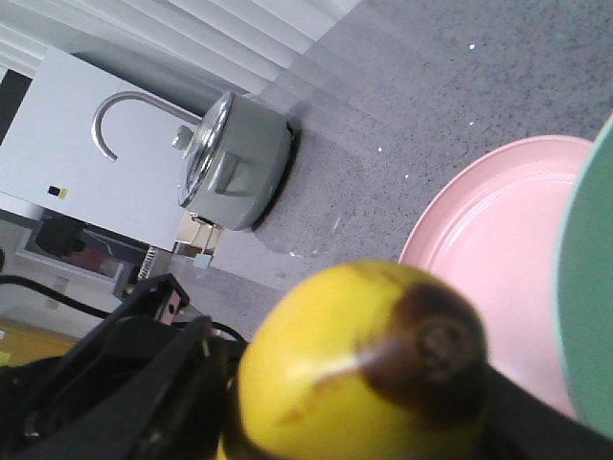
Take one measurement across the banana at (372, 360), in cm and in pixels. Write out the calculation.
Real size ≈ 4.7 cm
Edge pixels: (241, 360), (485, 360)
Size in the image = 485 - 241 = 244 px
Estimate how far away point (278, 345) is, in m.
0.086
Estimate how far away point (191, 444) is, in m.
0.092
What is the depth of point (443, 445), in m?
0.075
